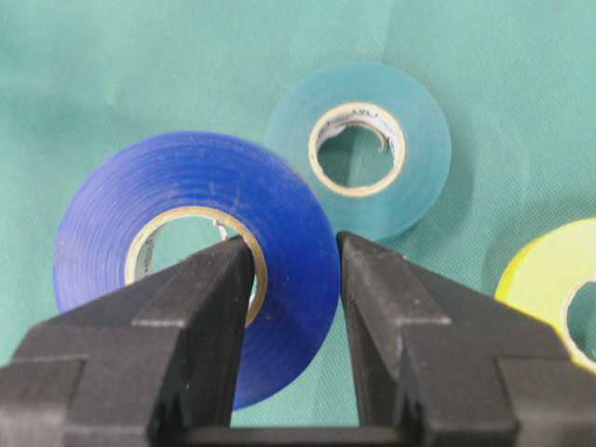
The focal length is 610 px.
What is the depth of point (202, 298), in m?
0.104
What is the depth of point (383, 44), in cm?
25.5
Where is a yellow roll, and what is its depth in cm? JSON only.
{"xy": [541, 281], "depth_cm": 21.6}
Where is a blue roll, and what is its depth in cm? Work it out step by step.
Pixel: (371, 95)
Edge pixels: (312, 75), (424, 213)
Size in pixels = √((424 - 312)² + (213 - 75)²) = 178 px
Actual size ≈ 6.9 cm
Distance = focal length · actual size / size in pixels = 610 · 6.9 / 178 = 23.6 cm
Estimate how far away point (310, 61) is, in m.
0.256
